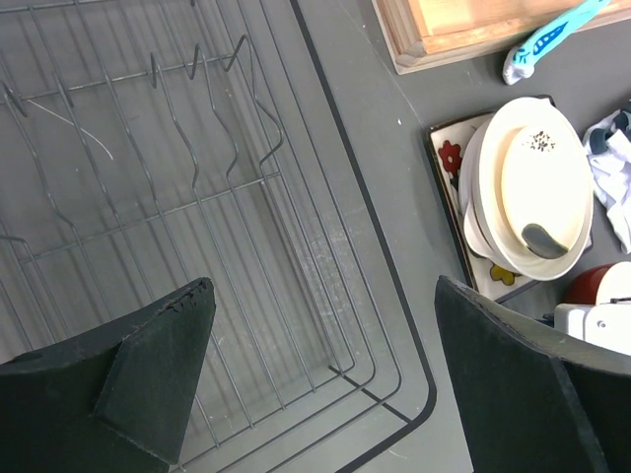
please estimate depth for the spot at pixel <241, 77>
Measure in centimeters. Reply in plain English.
Answer:
The distance from the camera to the spot at pixel <241, 77> is 35.4 cm.
If I drew a straight line from the spot at pixel <289, 161> to the spot at pixel <293, 48>, how long would it be, in centimeters? Reply in plain English.
Answer:
A straight line from the spot at pixel <289, 161> to the spot at pixel <293, 48> would be 11.2 cm long.
What's the distance from my viewpoint to the spot at pixel <19, 198>, in centimeters? Reply in plain English.
Answer:
The spot at pixel <19, 198> has a depth from the camera of 28.5 cm.
73 cm — is the spot at pixel <128, 190> closer than that to the camera?
Answer:
Yep.
Could you work out the distance between the spot at pixel <559, 151> and the spot at pixel <19, 198>, in centimeters? Reply in plain English.
Answer:
The spot at pixel <559, 151> and the spot at pixel <19, 198> sit about 54.0 cm from each other.
Tell me the distance between the spot at pixel <241, 77> and the spot at pixel <322, 170>. Measure in centimeters. Reply in plain English.
Answer:
The distance separating the spot at pixel <241, 77> and the spot at pixel <322, 170> is roughly 11.5 cm.
Which is at a greater distance from the camera, the spot at pixel <293, 48> or the spot at pixel <559, 151>? Reply in plain English.
Answer:
Between the spot at pixel <293, 48> and the spot at pixel <559, 151>, the one lying at greater depth is the spot at pixel <559, 151>.
